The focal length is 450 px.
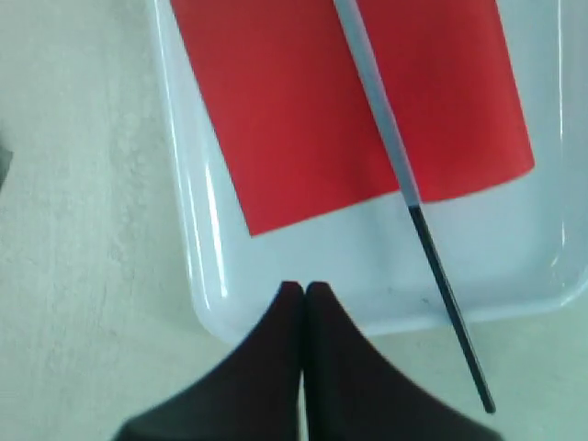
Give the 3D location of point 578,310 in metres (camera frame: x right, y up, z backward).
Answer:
(0.159, -0.060, -0.255)

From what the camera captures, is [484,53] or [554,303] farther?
[554,303]

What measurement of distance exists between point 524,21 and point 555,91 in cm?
3.7

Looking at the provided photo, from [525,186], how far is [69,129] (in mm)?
222

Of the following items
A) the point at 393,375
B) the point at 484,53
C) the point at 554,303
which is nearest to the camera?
the point at 393,375

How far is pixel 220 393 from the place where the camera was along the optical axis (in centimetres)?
6.7

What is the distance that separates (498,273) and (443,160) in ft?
0.260

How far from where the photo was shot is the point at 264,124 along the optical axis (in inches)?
8.31

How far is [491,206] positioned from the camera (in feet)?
0.765

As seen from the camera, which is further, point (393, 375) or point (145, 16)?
point (145, 16)

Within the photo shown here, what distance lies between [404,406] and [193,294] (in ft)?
0.561

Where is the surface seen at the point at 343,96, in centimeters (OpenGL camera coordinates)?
(2.3, 4.9, -21.2)

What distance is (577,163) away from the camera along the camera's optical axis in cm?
22.8

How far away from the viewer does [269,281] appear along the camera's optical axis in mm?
228

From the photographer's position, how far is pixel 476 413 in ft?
0.853

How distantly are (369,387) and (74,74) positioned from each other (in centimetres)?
19.0

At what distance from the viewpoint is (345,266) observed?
231 millimetres

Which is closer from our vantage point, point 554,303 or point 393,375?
point 393,375

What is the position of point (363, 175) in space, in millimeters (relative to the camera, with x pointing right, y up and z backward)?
(34, 13, -220)

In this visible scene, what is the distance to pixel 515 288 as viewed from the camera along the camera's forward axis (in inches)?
9.41

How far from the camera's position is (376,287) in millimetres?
234

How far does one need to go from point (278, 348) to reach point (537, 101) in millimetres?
202

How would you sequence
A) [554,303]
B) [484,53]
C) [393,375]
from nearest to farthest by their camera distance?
1. [393,375]
2. [484,53]
3. [554,303]
